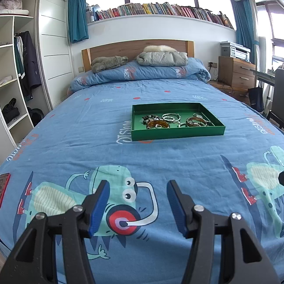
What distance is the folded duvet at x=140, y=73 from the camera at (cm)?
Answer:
126.4 centimeters
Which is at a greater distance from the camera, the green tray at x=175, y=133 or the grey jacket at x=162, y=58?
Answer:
the grey jacket
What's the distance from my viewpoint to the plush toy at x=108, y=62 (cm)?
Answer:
123.4 centimeters
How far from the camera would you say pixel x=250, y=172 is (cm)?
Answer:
25.3 centimeters
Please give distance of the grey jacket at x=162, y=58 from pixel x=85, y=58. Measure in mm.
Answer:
1102 millimeters
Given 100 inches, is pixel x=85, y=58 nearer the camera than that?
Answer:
yes
